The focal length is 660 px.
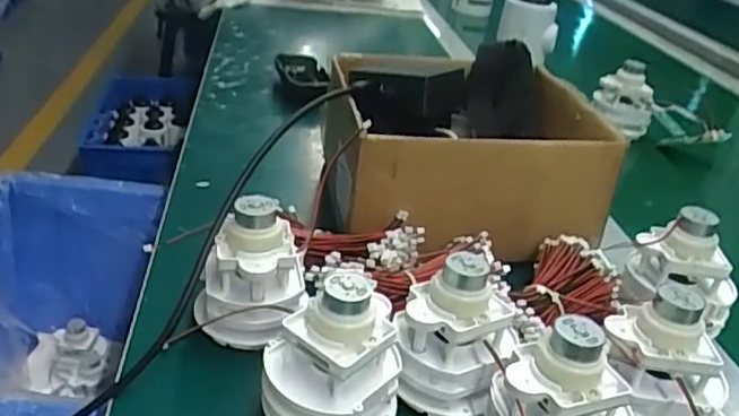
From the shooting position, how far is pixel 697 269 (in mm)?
430

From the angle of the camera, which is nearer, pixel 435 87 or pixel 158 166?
pixel 435 87

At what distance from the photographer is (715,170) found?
3.595 ft

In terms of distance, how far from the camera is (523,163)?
46.3 cm

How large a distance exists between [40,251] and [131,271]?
0.135 metres

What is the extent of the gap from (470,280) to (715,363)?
134mm

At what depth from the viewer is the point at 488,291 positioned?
1.163 ft

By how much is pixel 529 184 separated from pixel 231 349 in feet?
0.776

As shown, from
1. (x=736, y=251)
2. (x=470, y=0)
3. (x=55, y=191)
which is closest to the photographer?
(x=55, y=191)

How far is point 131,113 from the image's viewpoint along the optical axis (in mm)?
1951

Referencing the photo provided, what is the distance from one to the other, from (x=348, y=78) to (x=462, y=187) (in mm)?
130

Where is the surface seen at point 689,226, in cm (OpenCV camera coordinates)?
(20.6, 1.2, 42.5)

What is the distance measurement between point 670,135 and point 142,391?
639 millimetres

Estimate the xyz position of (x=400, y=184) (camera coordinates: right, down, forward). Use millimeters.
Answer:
(22, -16, 461)

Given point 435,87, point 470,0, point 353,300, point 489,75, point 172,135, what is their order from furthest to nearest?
point 172,135, point 470,0, point 489,75, point 435,87, point 353,300

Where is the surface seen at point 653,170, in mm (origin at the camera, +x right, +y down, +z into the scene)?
(351, -47, 818)

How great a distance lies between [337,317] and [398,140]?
0.160 m

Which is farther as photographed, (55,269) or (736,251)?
(736,251)

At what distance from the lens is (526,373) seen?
32.1cm

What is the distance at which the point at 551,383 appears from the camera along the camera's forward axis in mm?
315

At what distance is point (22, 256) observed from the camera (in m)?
0.943

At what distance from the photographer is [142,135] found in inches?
73.07

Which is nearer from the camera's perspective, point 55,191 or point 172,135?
point 55,191
